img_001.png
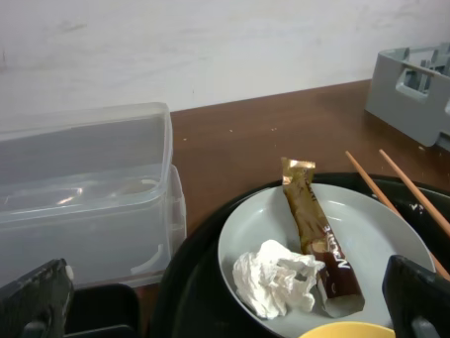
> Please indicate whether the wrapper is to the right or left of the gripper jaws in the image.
Right.
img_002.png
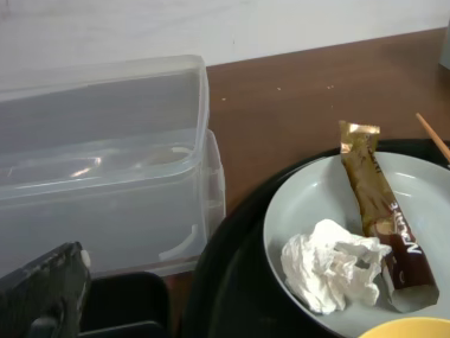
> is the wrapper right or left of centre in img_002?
Right.
